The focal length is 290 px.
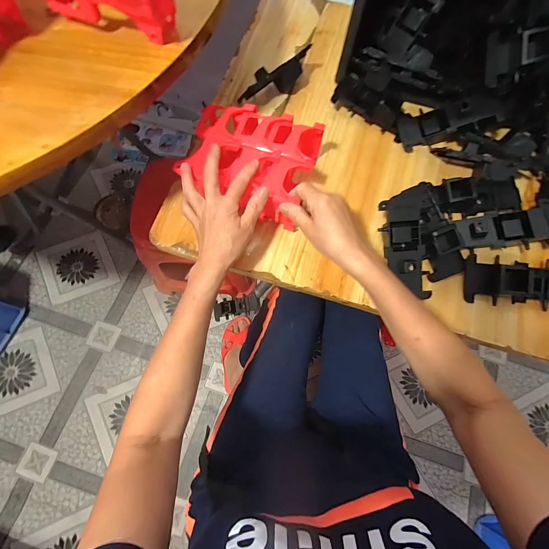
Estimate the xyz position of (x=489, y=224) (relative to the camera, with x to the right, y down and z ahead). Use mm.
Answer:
(328, -76, 436)

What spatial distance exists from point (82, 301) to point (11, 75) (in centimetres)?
79.5

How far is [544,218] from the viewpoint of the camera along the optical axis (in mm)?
414

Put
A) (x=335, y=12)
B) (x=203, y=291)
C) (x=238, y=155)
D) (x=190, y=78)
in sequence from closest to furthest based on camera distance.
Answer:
(x=203, y=291), (x=238, y=155), (x=335, y=12), (x=190, y=78)

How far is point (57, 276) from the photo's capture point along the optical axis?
0.968 metres

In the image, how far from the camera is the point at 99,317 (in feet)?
3.065

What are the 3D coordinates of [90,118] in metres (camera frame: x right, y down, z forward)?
(-0.187, -0.159, 0.291)

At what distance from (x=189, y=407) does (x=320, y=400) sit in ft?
0.938

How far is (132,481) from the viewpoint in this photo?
24.6 cm

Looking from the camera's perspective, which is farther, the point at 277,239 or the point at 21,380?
the point at 21,380

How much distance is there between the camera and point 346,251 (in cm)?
33.5

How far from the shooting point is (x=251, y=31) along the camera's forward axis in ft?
1.965

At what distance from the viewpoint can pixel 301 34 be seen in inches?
23.36

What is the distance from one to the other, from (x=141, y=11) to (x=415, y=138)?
432mm

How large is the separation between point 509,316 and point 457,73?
439 mm

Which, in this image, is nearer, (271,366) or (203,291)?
(203,291)

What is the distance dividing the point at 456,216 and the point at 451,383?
291 mm

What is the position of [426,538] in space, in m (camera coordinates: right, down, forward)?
(0.108, 0.187, 0.203)

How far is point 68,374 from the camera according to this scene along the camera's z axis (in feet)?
2.878

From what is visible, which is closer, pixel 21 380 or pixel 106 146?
pixel 21 380

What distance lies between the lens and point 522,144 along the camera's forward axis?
0.455m

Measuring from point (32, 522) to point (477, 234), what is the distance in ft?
4.043

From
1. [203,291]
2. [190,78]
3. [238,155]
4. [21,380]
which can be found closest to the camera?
[203,291]
